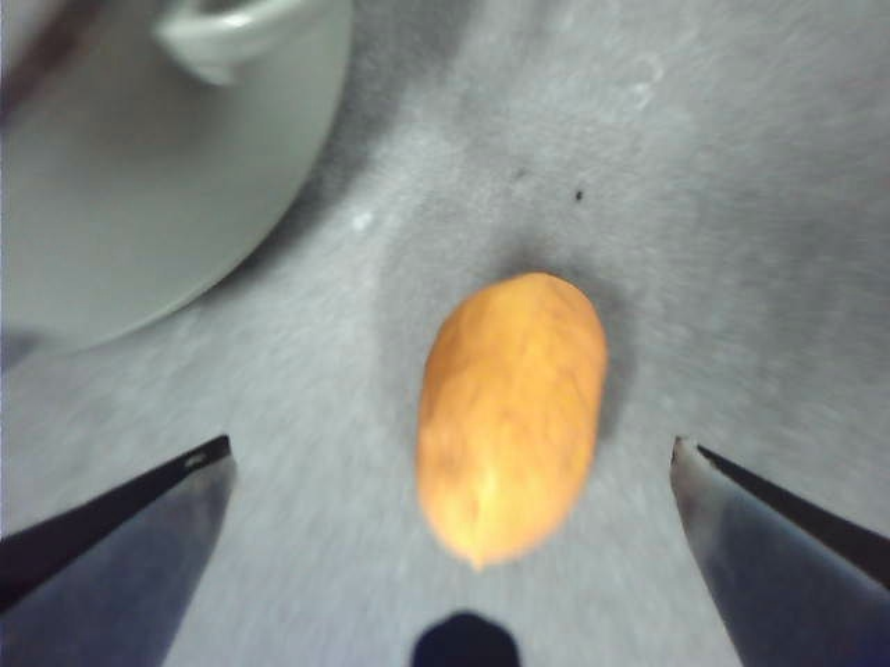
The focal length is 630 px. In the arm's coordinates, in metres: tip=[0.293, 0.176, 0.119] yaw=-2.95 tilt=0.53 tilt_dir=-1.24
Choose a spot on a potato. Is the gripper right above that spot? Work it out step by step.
Potato: at (513, 414)
Where the gripper would land: (467, 446)
Error right in the picture: about 0.013 m
Error up in the picture: about 0.010 m
Picture right, in the arm's axes = (cos(yaw), sin(yaw)) = (cos(-2.95), sin(-2.95)) = (-0.982, -0.190)
Picture up, in the arm's axes = (-sin(yaw), cos(yaw)) = (0.190, -0.982)
Move = error right * picture right + error up * picture up = 0.013 * (-0.982, -0.190) + 0.010 * (0.190, -0.982) = (-0.011, -0.012) m
Goal = tip + move = (0.293, 0.176) + (-0.011, -0.012) = (0.282, 0.164) m
Distance to move = sqrt((-0.011)^2 + (-0.012)^2) = 0.016 m
Lined up (within 0.02 m)? 0.016 < 0.02, so yes
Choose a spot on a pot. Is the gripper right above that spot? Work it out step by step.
Pot: at (168, 167)
Where the gripper would land: (467, 446)
Error right in the picture: about -0.076 m
Error up in the picture: about 0.071 m
Picture right, in the arm's axes = (cos(yaw), sin(yaw)) = (cos(-2.95), sin(-2.95)) = (-0.982, -0.190)
Picture up, in the arm's axes = (-sin(yaw), cos(yaw)) = (0.190, -0.982)
Move = error right * picture right + error up * picture up = -0.076 * (-0.982, -0.190) + 0.071 * (0.190, -0.982) = (0.088, -0.055) m
Goal = tip + move = (0.293, 0.176) + (0.088, -0.055) = (0.381, 0.121) m
Distance to move = sqrt(0.088^2 + (-0.055)^2) = 0.104 m
Lined up (within 0.02 m)? 0.104 >= 0.02, so no
